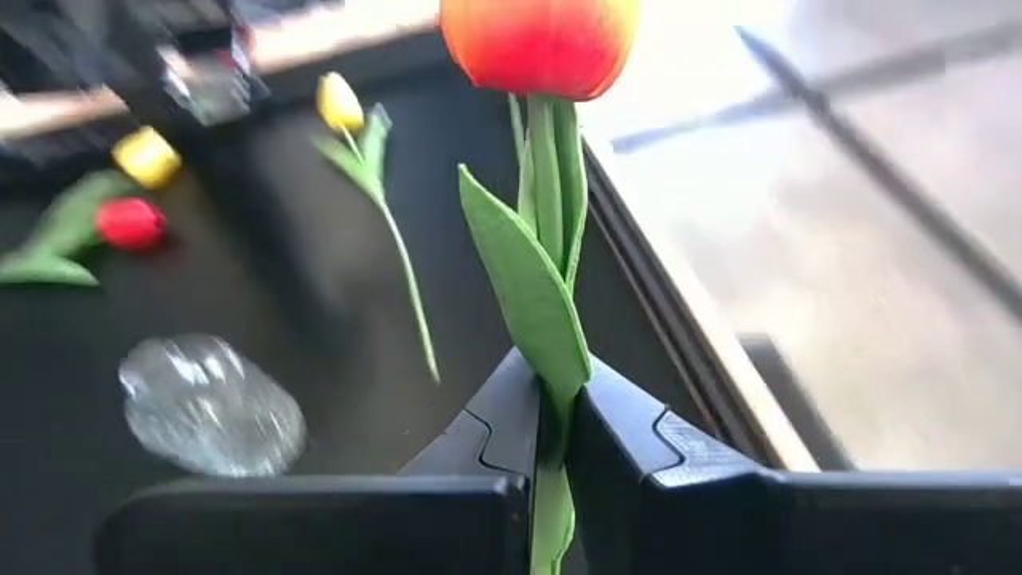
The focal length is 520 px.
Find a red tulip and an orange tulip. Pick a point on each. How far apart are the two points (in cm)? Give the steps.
Red tulip: at (130, 218), depth ≈ 47.7 cm
Orange tulip: at (540, 47), depth ≈ 8.6 cm
Offset in the image plane ≈ 35.6 cm
Depth offset = 47.7 - 8.6 = 39.1 cm
Total distance = √(offset in the image plane² + depth offset²) = √(35.6² + 39.1²) = 52.9 cm
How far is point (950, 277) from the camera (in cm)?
132.1
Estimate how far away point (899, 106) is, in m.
1.70
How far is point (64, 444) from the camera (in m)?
0.37
